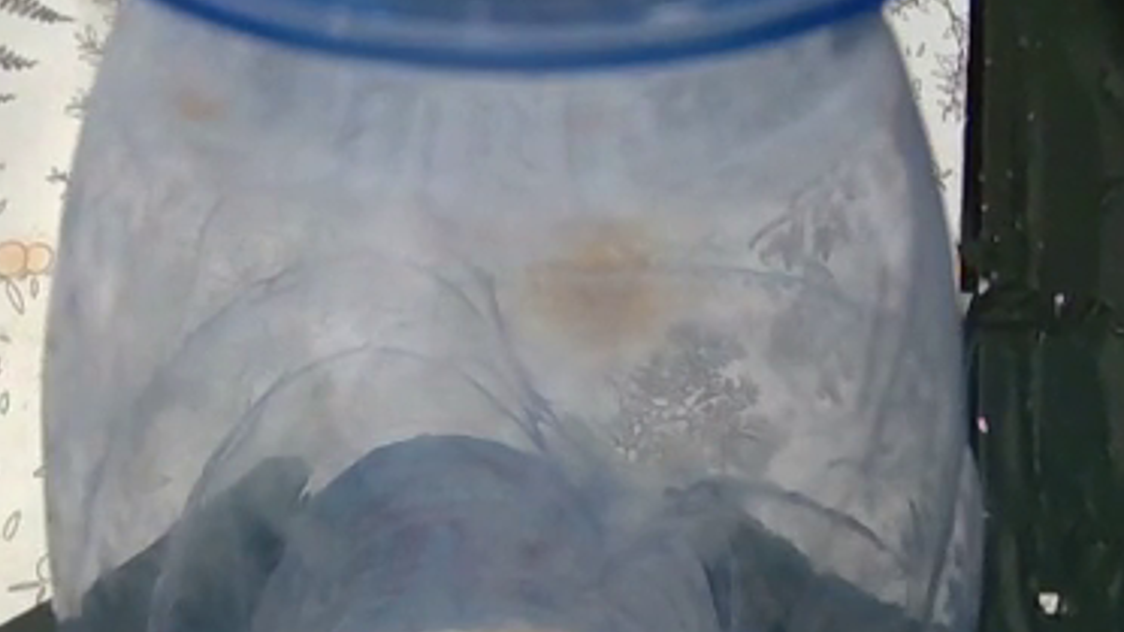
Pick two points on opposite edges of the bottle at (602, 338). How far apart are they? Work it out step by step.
True size ≈ 25.6 cm
Opposite edges: (49, 338), (959, 338)
Size in pixels = 959 − 49 = 910 px
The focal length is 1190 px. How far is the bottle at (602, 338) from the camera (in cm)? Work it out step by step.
Depth = focal length × true size / size in pixels = 1190 × 25.6 / 910 = 33.5 cm
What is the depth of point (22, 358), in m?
0.314
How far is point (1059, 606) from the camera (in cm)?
32.8
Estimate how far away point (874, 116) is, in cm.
36.7
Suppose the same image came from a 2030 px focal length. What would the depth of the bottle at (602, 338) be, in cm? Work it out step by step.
Depth = focal length × true size / size in pixels = 2030 × 25.6 / 910 = 57.1 cm
